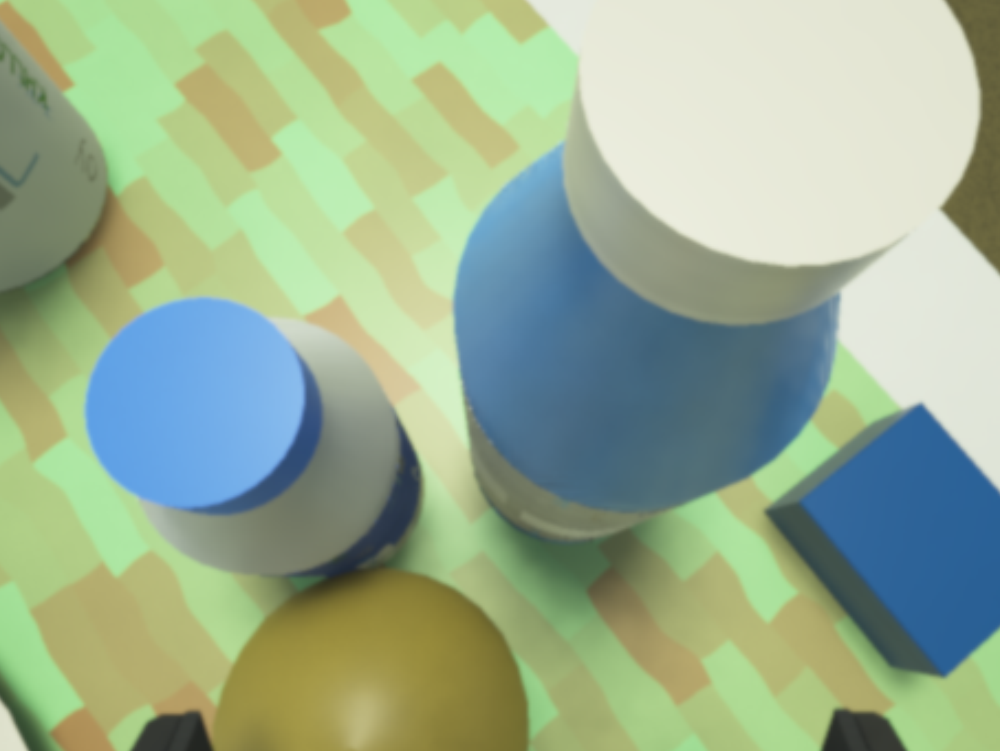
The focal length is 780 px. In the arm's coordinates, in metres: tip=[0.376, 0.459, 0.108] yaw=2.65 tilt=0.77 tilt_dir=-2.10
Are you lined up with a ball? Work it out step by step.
Ball: at (371, 736)
Going straight down, the gripper lands at: (507, 684)
Error right in the image ≈ -0.025 m
Error up in the image ≈ -0.007 m
Image right, in the arm's axes = (cos(yaw), sin(yaw)) = (cos(2.65), sin(2.65)) = (-0.882, 0.472)
Image up, in the arm's axes = (-sin(yaw), cos(yaw)) = (-0.472, -0.882)
Move = error right × image right + error up × image up = -0.025 × (-0.882, 0.472) + (-0.007) × (-0.472, -0.882) = (0.025, -0.006) m
Target = tip + move = (0.376, 0.459) + (0.025, -0.006) = (0.401, 0.453) m
Length of the move = √(0.025² + (-0.006)²) = 0.026 m
Lined up (within 0.02 m)? 0.026 ≥ 0.02, so no
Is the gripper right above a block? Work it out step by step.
Block: at (915, 542)
Going straight down, the gripper lands at: (507, 684)
Error right in the image ≈ 0.099 m
Error up in the image ≈ 0.028 m
Image right, in the arm's axes = (cos(yaw), sin(yaw)) = (cos(2.65), sin(2.65)) = (-0.882, 0.472)
Image up, in the arm's axes = (-sin(yaw), cos(yaw)) = (-0.472, -0.882)
Move = error right × image right + error up × image up = 0.099 × (-0.882, 0.472) + 0.028 × (-0.472, -0.882) = (-0.101, 0.022) m
Target = tip + move = (0.376, 0.459) + (-0.101, 0.022) = (0.275, 0.481) m
Length of the move = √((-0.101)² + 0.022²) = 0.103 m
Lined up (within 0.02 m)? 0.103 ≥ 0.02, so no
